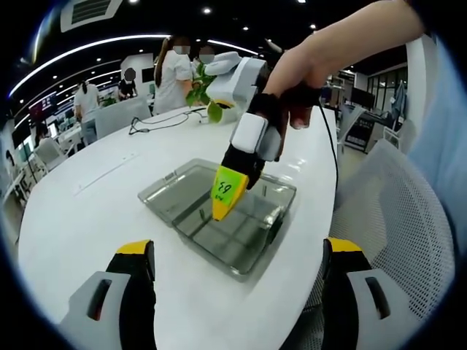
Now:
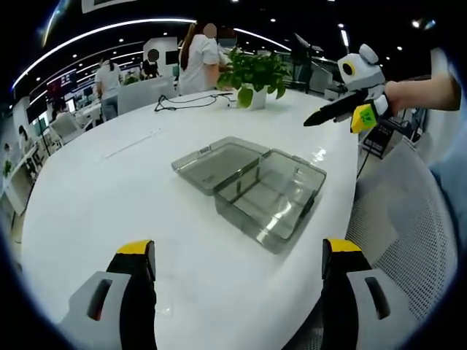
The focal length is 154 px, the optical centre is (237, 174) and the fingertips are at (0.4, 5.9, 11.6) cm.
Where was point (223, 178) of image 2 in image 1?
[186, 206]
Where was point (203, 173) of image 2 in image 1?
[168, 202]
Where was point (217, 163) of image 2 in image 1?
[183, 189]
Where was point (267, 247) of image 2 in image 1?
[232, 276]
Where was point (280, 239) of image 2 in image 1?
[244, 269]
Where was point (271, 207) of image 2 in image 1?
[237, 233]
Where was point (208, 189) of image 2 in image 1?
[169, 222]
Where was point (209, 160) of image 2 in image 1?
[176, 187]
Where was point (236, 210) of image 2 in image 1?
[196, 244]
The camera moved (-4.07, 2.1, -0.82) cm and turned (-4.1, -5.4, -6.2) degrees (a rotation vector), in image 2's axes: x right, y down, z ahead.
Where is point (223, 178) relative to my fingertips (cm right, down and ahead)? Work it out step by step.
Same point in image 1: (186, 206)
Lens distortion: too large to triangulate
Depth by eye ≈ 24.4 cm
Right of the camera = (x - centre x) × depth / focal length = (223 - 237) × 24.4 / 154 = -2.2 cm
Down from the camera = (y - centre y) × depth / focal length = (178 - 174) × 24.4 / 154 = 0.6 cm
From the fingertips = (right, down, depth) - fingertips = (-2.2, 0.6, 24.4) - (0.4, 5.9, 11.6) = (-2.6, -5.3, 12.8) cm
Between the fingers? no
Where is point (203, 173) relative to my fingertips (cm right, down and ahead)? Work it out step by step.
Same point in image 1: (168, 202)
Lens distortion: too large to triangulate
Depth by eye ≈ 25.5 cm
Right of the camera = (x - centre x) × depth / focal length = (203 - 237) × 25.5 / 154 = -5.6 cm
Down from the camera = (y - centre y) × depth / focal length = (173 - 174) × 25.5 / 154 = -0.2 cm
From the fingertips = (right, down, depth) - fingertips = (-5.6, -0.2, 25.5) - (0.4, 5.9, 11.6) = (-6.0, -6.1, 13.9) cm
Between the fingers? no
